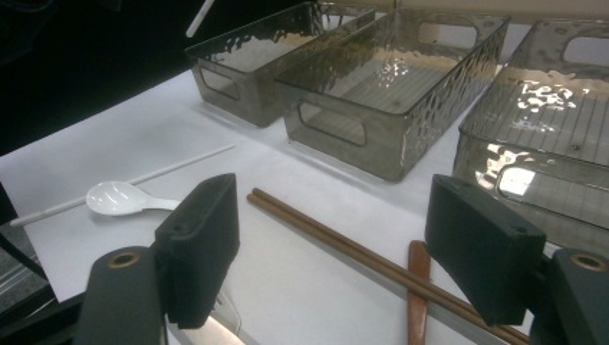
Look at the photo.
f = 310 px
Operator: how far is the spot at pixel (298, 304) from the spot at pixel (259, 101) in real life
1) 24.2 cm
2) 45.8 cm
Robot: 1) 24.2 cm
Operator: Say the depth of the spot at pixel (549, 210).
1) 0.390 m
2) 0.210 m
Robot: 2) 0.210 m
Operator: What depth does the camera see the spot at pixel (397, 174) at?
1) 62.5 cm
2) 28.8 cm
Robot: 2) 28.8 cm
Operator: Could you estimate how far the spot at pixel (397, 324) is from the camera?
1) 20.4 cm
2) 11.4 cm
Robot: 1) 20.4 cm
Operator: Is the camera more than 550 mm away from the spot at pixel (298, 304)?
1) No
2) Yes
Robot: 1) No
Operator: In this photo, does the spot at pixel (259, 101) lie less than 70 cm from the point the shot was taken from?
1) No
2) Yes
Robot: 2) Yes
